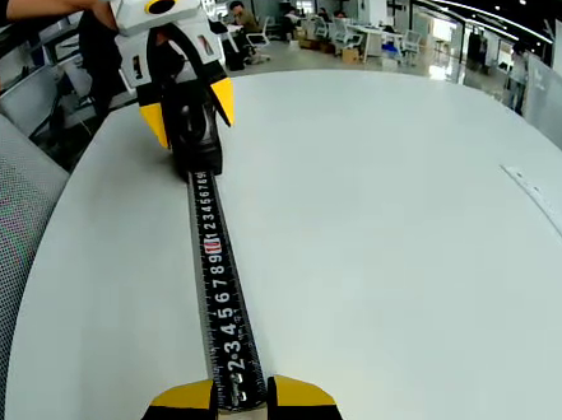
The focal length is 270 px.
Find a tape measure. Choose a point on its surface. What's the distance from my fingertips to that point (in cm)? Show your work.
Where the fingertips would meet: at (252, 368), depth ≈ 12.5 cm
Tape measure: at (238, 379), depth ≈ 11.4 cm
Forward = object depth − fingertip depth = 11.4 − 12.5 = -1.1 cm
Right of the fingertips ≈ -0.7 cm
Down from the fingertips ≈ 0.0 cm
Distance = √(forward² + right² + down²) = √((-1.1)² + (-0.7)² + 0.0²) = 1.3 cm
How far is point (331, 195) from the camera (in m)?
0.203
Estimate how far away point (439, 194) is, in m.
0.192
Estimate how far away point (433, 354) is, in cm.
11.5
